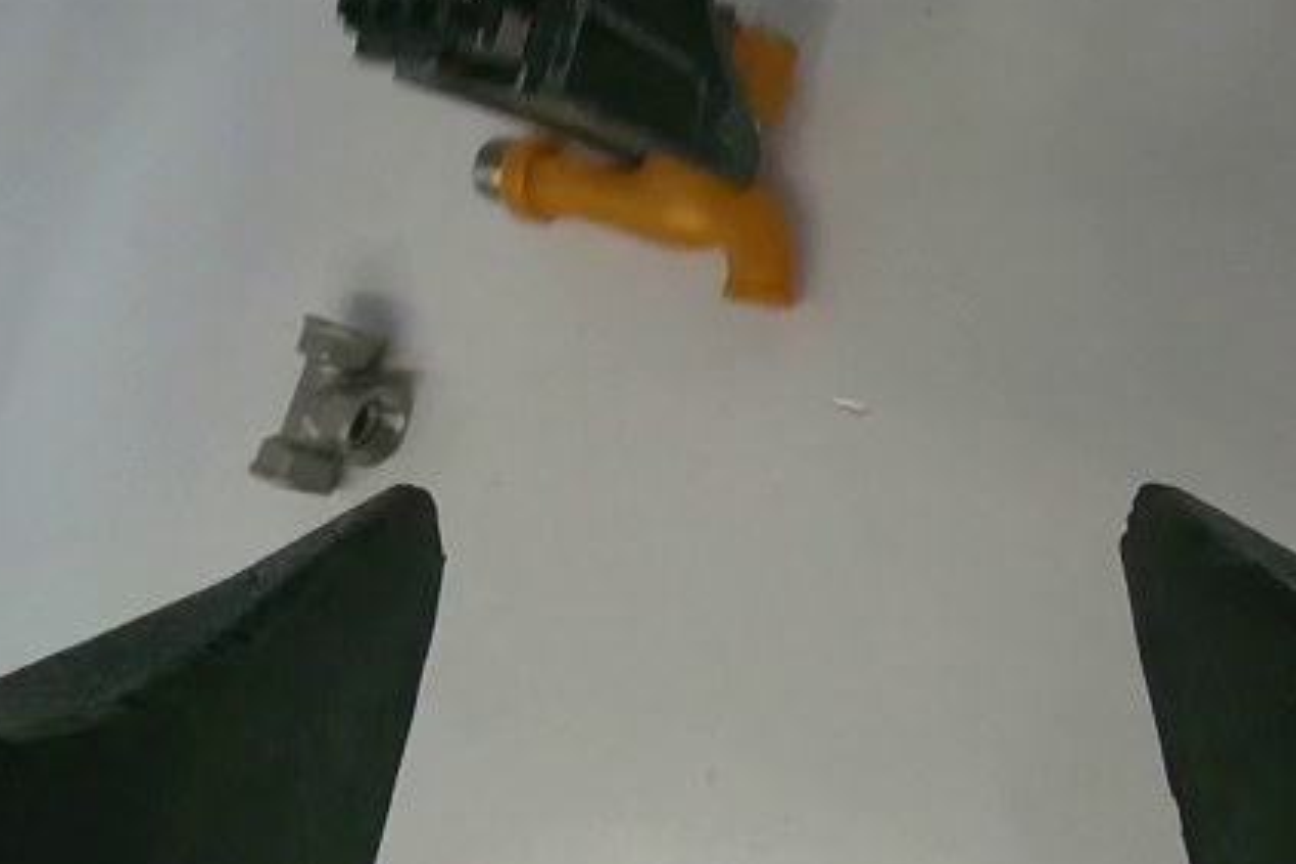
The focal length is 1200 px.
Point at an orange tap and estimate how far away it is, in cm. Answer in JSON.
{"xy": [672, 203], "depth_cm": 32.5}
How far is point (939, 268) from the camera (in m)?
0.323
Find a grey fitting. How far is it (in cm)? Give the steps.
Position in the image: (350, 402)
Endpoints: (313, 492), (373, 334)
Size in pixels = √((373 − 313)² + (492 − 334)²) = 169 px
True size ≈ 5.3 cm
Distance from the camera = focal length × true size ÷ size in pixels = 1200 × 5.3 ÷ 169 = 37.6 cm
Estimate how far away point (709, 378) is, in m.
0.342
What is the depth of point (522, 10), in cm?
26.0
